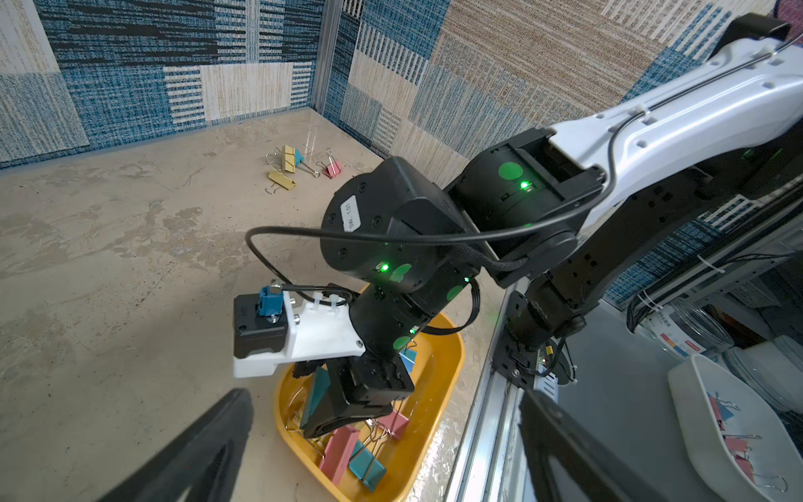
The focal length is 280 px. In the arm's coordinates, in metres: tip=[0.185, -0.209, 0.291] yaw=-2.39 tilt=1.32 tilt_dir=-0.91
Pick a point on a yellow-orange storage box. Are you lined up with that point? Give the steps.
Yellow-orange storage box: at (448, 361)
Where the gripper would land if lowered straight down: below the image
Offset right in the image ≈ 0.168 m
Offset up in the image ≈ 0.152 m
Image right, in the arm's axes = (cos(yaw), sin(yaw)) = (cos(-2.39), sin(-2.39)) = (-0.731, -0.683)
Image up, in the arm's axes = (-sin(yaw), cos(yaw)) = (0.683, -0.731)
Move = offset right × image right + offset up × image up = 0.168 × (-0.731, -0.683) + 0.152 × (0.683, -0.731) = (-0.019, -0.226) m
Goal = tip + move = (0.185, -0.209) + (-0.019, -0.226) = (0.166, -0.435) m
Distance to move = √((-0.019)² + (-0.226)²) = 0.227 m
Lined up (within 0.02 m)? 0.227 ≥ 0.02, so no
